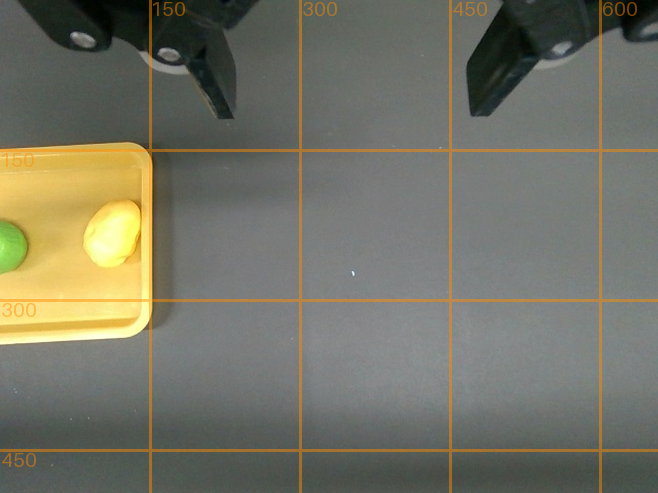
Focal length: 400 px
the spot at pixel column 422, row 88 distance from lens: 0.585 meters
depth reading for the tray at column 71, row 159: 0.556 meters
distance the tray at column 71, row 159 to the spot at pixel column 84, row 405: 0.338 meters
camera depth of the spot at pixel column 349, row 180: 0.567 meters
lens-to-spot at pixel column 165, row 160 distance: 0.571 meters
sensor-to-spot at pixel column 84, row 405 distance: 0.529 meters
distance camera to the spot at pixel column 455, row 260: 0.553 meters
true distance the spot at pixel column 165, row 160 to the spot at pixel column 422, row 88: 0.389 meters
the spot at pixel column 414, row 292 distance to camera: 0.548 meters
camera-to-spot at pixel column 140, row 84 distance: 0.585 meters
